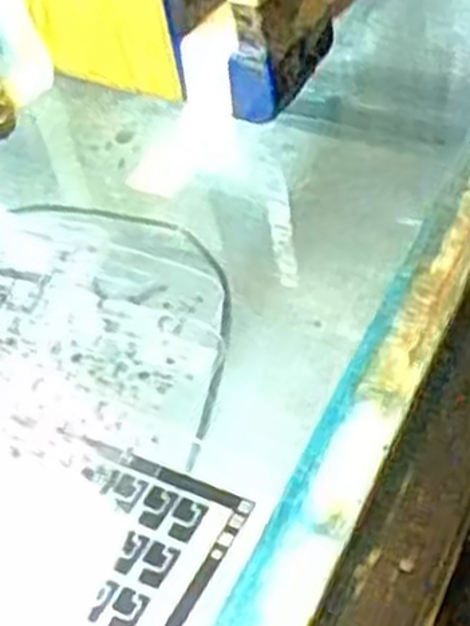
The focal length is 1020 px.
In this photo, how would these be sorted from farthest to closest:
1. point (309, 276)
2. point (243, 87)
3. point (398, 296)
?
point (309, 276) > point (243, 87) > point (398, 296)

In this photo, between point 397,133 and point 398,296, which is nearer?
point 398,296

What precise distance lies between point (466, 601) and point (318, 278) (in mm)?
606

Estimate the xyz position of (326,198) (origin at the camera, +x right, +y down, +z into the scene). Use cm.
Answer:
(5.4, -6.8, 60.6)

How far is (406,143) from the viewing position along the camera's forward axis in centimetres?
62.9

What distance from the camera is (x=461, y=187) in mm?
360

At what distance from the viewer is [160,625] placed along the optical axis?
0.858ft

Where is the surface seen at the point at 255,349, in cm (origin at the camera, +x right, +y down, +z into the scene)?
(1.1, 1.9, 53.2)

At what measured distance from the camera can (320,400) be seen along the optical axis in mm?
523

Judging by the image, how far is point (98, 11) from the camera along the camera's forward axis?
39.5 cm

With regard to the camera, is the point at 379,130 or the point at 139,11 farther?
the point at 379,130

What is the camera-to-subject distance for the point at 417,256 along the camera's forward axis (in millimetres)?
339

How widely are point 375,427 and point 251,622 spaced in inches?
2.76

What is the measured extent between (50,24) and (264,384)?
0.21 metres

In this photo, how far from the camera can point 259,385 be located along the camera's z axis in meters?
0.52

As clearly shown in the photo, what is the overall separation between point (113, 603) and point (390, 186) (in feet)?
1.29

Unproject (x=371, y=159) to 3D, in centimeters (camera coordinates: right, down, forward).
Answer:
(8.4, -9.4, 62.4)

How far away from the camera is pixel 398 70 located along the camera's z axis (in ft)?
2.12

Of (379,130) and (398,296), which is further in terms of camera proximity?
(379,130)

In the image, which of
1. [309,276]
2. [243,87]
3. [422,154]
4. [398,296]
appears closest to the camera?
[398,296]

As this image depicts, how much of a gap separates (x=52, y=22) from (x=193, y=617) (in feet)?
0.82

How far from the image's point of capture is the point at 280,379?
0.53m

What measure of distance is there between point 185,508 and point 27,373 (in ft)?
0.25
